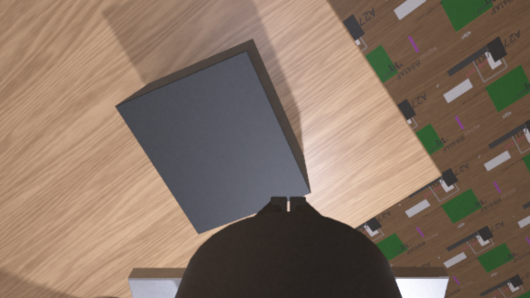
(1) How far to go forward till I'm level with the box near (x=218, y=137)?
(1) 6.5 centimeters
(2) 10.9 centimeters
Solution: (2)
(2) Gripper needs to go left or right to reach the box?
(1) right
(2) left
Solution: (2)
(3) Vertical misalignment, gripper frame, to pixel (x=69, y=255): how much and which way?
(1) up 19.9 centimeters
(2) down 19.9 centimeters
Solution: (2)
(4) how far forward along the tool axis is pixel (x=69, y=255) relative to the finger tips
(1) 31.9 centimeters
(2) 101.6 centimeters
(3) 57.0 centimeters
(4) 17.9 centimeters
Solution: (4)
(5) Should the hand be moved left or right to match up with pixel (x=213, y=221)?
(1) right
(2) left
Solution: (2)
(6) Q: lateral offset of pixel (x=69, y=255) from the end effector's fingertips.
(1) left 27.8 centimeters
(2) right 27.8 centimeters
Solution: (1)
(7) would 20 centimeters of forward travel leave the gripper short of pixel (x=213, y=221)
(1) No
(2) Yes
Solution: (1)
